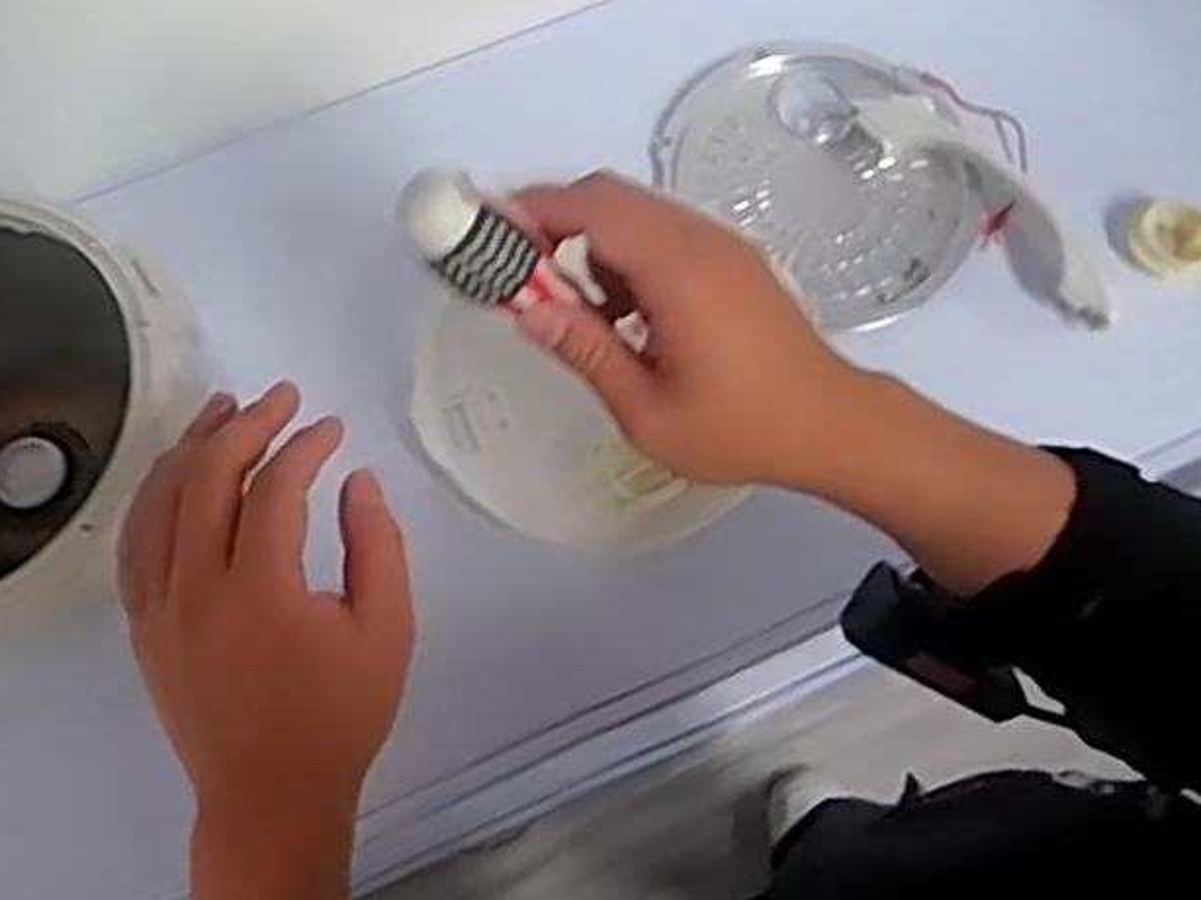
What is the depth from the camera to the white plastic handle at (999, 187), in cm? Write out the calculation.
Edge pixels: (870, 98), (1113, 323)
Physical size across the view ≈ 19.7 cm
Size in the image = sqrt((1113 - 870)^2 + (323 - 98)^2) = 331 px
Focal length ≈ 1230 px
Distance from the camera = focal length * physical size / size in the image = 1230 * 19.7 / 331 = 73.2 cm
